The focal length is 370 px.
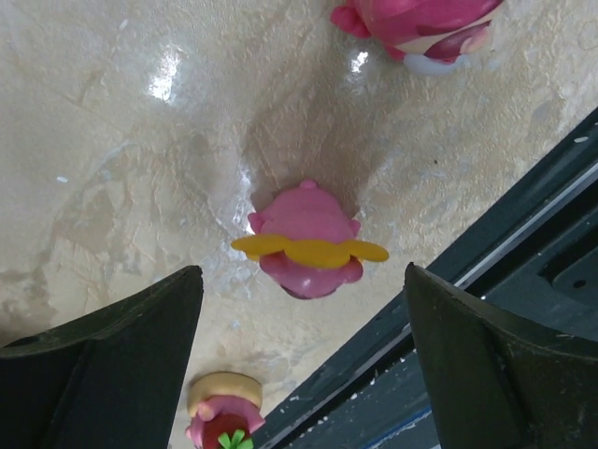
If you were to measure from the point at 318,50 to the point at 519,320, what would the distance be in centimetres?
10.6

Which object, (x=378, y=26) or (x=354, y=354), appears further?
(x=354, y=354)

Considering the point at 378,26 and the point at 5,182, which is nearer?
the point at 378,26

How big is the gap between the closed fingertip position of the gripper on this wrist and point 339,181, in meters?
0.045

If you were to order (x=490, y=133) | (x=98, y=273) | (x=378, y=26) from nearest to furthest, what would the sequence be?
(x=378, y=26)
(x=490, y=133)
(x=98, y=273)

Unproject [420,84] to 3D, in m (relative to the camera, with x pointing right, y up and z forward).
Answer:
(0.042, 0.054, 0.137)

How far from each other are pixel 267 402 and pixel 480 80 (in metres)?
0.262

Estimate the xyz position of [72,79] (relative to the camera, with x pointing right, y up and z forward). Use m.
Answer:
(-0.086, 0.055, 0.134)

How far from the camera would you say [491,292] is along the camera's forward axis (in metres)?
0.204

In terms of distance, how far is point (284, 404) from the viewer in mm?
304

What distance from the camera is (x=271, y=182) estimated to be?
0.163 metres

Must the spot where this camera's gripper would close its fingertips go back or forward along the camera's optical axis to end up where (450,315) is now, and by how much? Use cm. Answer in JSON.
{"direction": "back", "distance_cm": 4.6}

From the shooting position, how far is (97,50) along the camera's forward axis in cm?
12.8

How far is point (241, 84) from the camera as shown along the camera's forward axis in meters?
0.136

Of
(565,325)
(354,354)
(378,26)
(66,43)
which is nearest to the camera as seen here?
(378,26)

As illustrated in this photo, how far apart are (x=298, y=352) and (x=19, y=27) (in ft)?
0.704

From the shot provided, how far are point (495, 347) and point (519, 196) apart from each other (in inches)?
5.04

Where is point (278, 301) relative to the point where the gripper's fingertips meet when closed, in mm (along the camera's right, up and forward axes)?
(-15, -23, 64)

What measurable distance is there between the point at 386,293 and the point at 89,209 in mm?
159

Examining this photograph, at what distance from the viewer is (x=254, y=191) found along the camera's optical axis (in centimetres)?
16.6

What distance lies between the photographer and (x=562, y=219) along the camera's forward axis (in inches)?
7.10

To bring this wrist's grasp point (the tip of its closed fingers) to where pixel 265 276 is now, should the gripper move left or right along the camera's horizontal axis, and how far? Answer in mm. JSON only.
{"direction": "left", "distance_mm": 21}

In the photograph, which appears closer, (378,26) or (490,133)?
(378,26)

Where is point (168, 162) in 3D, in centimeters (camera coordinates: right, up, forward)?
(-5.9, 2.9, 15.6)

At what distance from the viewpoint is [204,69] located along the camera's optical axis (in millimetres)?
133

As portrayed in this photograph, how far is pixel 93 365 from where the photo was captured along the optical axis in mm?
74

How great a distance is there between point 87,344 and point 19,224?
143 millimetres
